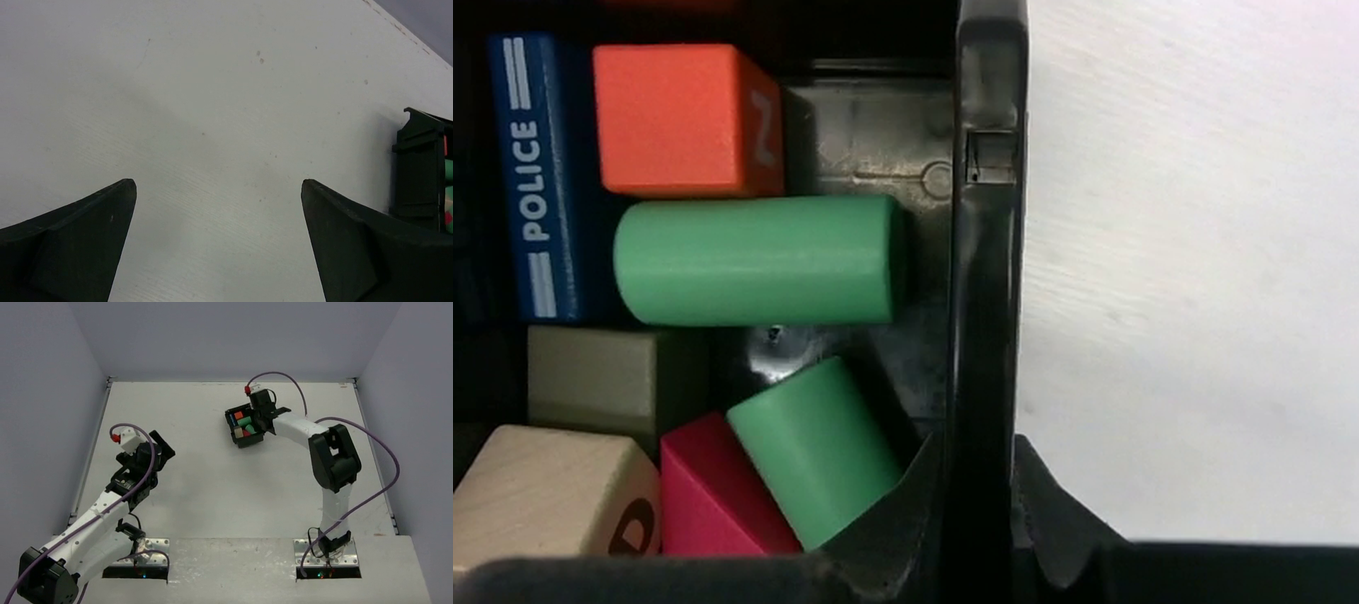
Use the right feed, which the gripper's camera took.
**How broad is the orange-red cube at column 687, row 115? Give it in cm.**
approx. 4.6 centimetres

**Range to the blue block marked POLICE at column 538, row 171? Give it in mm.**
approx. 164 millimetres

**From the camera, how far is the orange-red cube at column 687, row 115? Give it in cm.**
approx. 16.1 centimetres

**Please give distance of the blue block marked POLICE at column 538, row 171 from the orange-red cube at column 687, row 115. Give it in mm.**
approx. 42 millimetres

